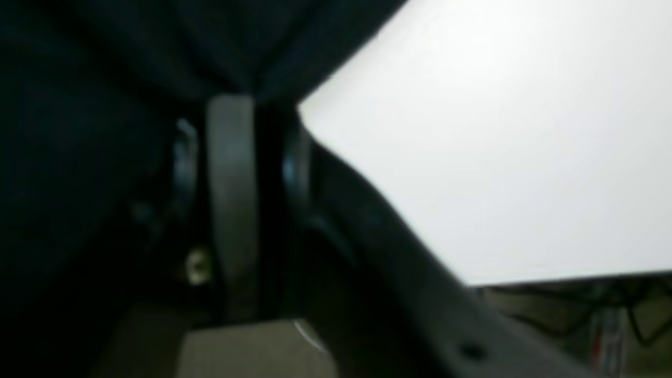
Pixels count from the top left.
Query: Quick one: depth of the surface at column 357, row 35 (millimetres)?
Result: 109 millimetres
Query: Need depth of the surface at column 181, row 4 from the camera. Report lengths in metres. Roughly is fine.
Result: 0.11 metres
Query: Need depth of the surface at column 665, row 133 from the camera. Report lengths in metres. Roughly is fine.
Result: 0.14 metres
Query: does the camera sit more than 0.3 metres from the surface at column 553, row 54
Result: nope
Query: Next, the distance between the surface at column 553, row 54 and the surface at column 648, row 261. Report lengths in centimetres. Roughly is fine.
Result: 6 centimetres
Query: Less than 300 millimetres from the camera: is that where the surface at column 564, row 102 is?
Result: yep
